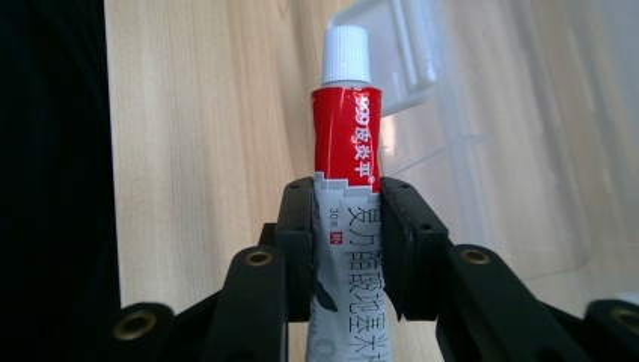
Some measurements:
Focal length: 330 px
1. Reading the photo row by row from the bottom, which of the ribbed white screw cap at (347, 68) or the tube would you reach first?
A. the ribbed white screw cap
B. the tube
B
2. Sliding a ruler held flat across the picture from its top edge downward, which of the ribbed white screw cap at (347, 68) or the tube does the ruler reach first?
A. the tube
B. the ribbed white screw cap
B
